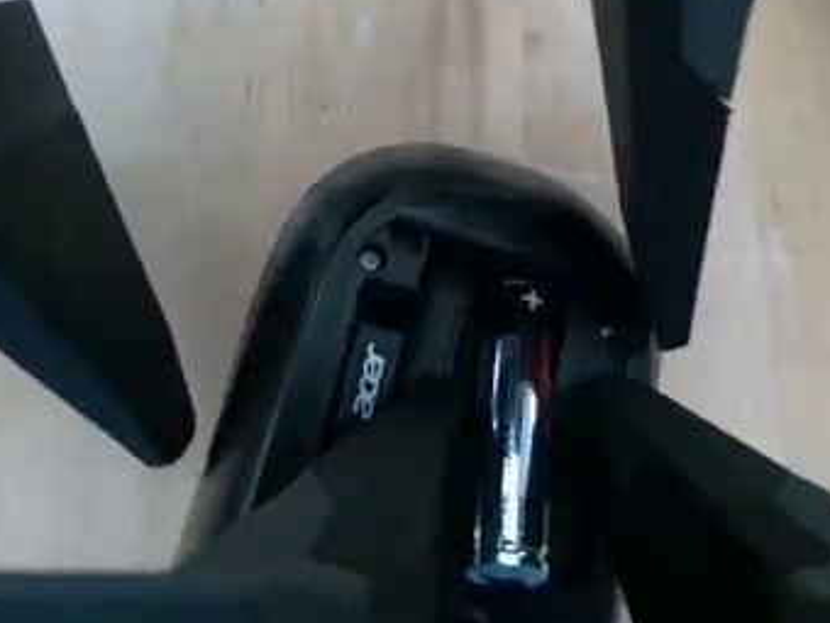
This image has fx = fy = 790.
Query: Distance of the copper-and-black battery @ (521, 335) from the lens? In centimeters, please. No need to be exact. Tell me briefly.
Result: The camera sees the copper-and-black battery @ (521, 335) at a depth of 10 cm.
